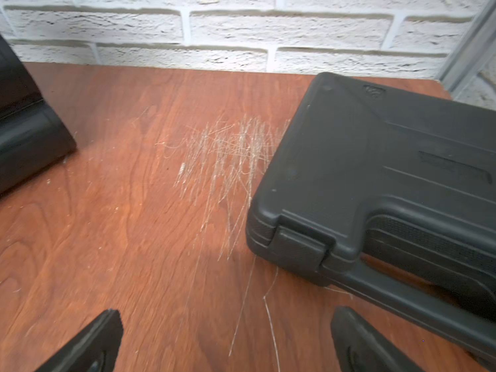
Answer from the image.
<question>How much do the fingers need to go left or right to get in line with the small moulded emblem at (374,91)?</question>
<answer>13.1 cm to the right</answer>
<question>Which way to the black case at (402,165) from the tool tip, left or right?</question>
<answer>Right</answer>
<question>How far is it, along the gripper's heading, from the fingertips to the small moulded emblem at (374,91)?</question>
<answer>16.2 cm</answer>
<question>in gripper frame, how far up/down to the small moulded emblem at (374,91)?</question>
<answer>7.7 cm up</answer>
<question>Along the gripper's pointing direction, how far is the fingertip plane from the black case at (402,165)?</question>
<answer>8.7 cm</answer>
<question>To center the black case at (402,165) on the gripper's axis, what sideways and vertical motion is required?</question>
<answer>12.0 cm to the right, 3.6 cm up</answer>
